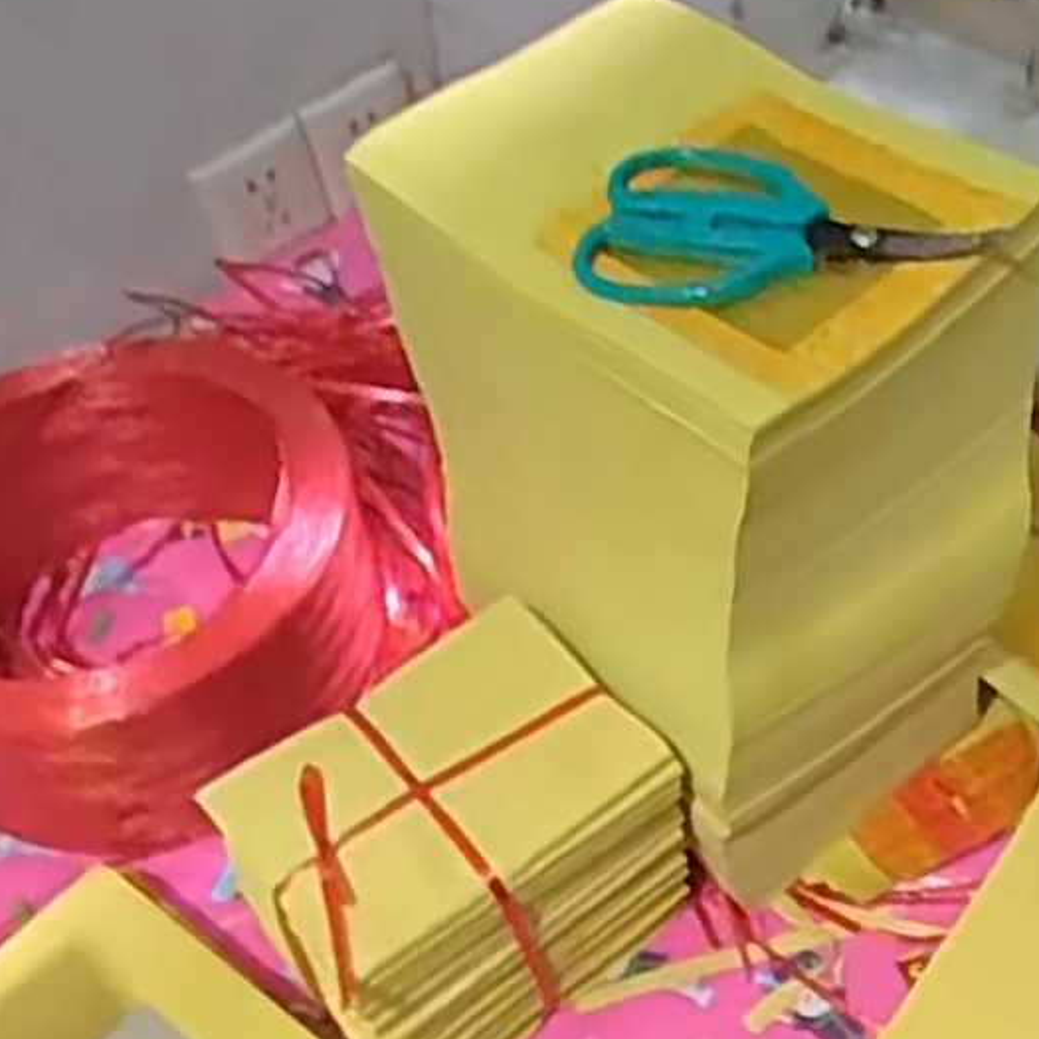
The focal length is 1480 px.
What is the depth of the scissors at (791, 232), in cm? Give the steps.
Edge pixels: (586, 227), (998, 243)
True span across the line of sight ~ 15.1 cm
Apparent span = sqrt((998 - 586)**2 + (243 - 227)**2) = 412 px
Distance from the camera = focal length * true span / apparent span = 1480 * 15.1 / 412 = 54.2 cm
